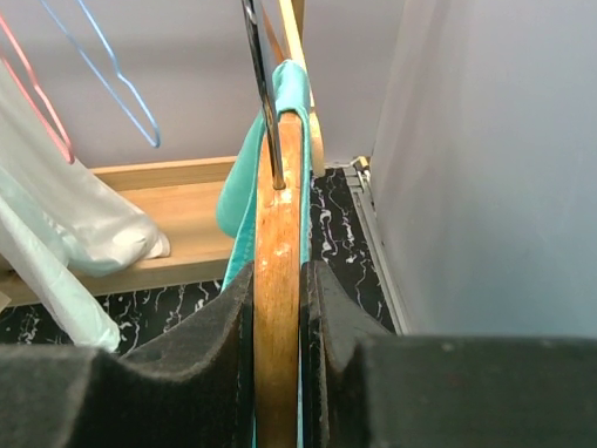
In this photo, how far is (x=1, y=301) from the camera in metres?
0.526

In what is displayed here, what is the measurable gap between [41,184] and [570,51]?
22.65 inches

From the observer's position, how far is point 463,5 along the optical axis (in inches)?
19.61

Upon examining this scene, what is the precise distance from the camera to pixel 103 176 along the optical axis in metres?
0.826

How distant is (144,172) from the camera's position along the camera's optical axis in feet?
2.748

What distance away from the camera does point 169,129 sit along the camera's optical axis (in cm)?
84.1

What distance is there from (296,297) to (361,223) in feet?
2.418

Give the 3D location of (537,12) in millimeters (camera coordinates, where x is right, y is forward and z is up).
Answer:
(196, 367, 174)

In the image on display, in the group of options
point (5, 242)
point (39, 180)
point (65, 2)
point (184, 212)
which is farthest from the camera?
point (184, 212)

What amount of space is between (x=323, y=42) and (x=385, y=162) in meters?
0.236

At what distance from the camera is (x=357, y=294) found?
734mm

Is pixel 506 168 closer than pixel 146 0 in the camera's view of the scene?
Yes

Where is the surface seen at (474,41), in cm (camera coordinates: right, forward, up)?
(18.6, 47.7, 19.3)

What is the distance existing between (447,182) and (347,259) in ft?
0.856

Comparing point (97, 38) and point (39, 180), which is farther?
point (97, 38)

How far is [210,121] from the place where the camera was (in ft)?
2.766

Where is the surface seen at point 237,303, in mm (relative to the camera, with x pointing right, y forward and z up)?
(-13, 103, -17)

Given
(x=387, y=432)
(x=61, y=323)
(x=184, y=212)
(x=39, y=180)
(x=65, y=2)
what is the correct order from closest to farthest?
(x=387, y=432) < (x=61, y=323) < (x=39, y=180) < (x=65, y=2) < (x=184, y=212)

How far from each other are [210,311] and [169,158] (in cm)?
83.4

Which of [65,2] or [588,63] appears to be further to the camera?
[65,2]

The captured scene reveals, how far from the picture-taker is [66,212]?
0.605 meters

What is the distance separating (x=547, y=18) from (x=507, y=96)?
0.262 ft

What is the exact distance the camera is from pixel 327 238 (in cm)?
80.6
